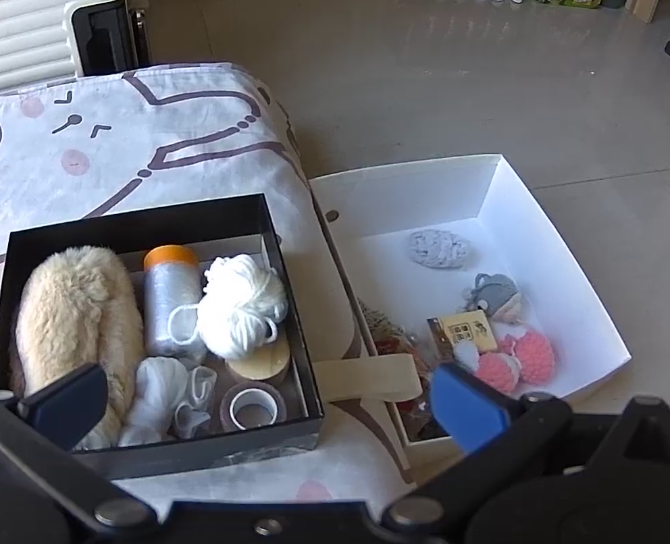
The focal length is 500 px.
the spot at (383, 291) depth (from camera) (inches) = 23.3
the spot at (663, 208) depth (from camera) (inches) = 30.5
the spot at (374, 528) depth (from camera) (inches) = 2.2
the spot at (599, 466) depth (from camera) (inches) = 2.5
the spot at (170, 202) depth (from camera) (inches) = 17.2
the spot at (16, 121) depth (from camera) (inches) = 19.3
